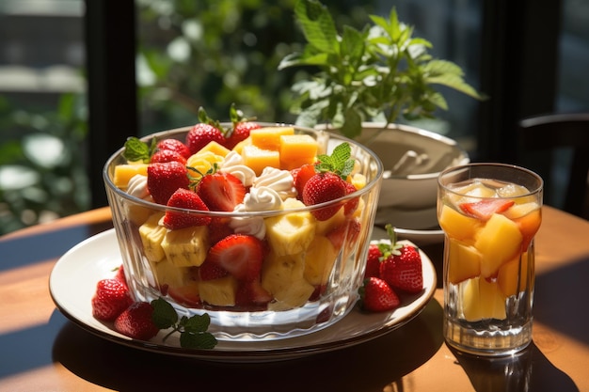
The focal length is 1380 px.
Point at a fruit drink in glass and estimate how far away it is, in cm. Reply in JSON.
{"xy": [488, 256], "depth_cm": 88.2}
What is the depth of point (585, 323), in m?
0.950
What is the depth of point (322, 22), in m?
1.091
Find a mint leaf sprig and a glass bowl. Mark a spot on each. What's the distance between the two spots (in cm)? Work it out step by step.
Mint leaf sprig: pixel (183, 326), depth ≈ 87.1 cm
Glass bowl: pixel (288, 262), depth ≈ 86.9 cm
Gap across the image ≈ 7.8 cm
Depth gap = 87.1 - 86.9 = 0.2 cm
Straight-line distance = sqrt(gap across the image^2 + depth gap^2) = sqrt(7.8^2 + 0.2^2) = 7.8 cm
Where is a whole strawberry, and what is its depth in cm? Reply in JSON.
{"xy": [328, 180], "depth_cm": 88.7}
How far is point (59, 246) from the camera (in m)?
1.083
